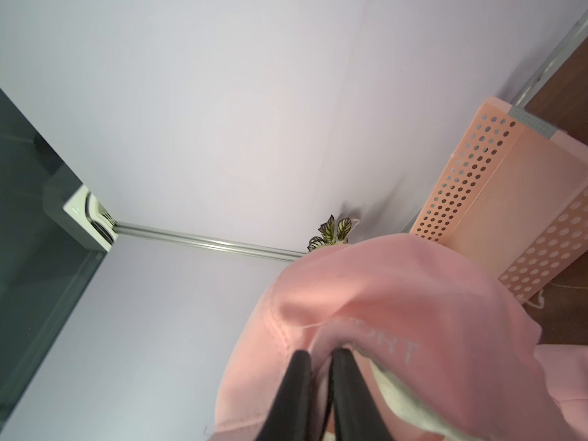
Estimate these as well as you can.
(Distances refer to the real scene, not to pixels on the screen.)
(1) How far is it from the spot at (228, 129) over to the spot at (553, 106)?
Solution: 538 millimetres
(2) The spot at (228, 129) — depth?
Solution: 526 millimetres
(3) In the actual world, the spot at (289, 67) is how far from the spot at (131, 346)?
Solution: 768 millimetres
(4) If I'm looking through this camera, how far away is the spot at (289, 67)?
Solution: 414 millimetres
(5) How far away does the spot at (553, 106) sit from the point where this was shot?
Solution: 319 millimetres
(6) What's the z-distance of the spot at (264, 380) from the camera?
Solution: 124 millimetres
